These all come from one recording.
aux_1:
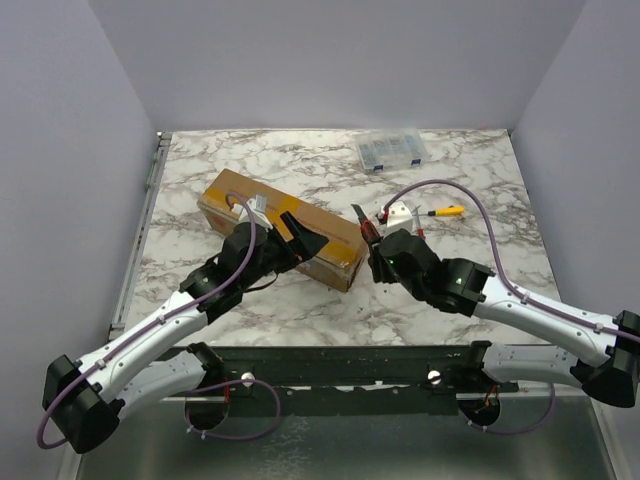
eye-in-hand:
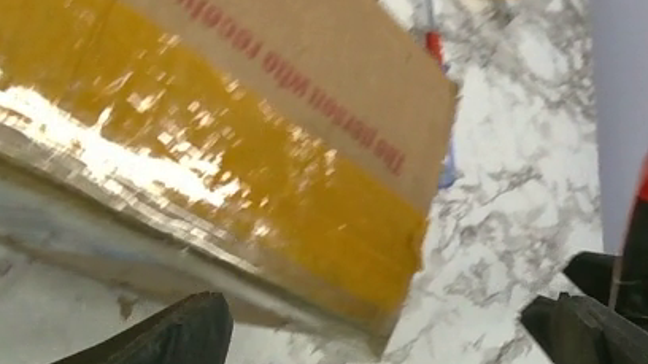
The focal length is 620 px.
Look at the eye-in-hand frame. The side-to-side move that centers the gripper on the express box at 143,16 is 0.07 meters left.
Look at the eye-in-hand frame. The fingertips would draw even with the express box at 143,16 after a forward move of 0.07 meters.
